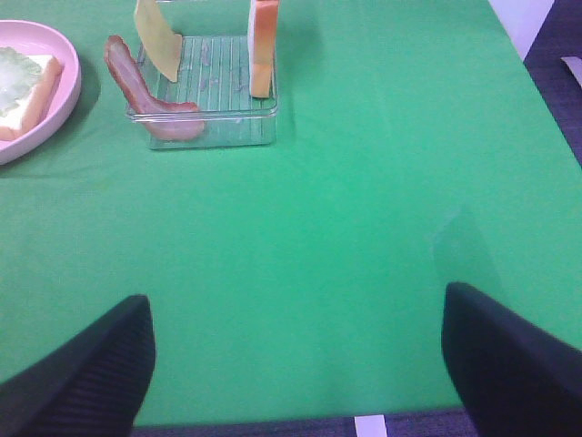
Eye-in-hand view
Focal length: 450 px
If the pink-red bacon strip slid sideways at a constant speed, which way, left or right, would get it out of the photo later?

right

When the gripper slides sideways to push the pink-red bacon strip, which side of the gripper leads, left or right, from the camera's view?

left

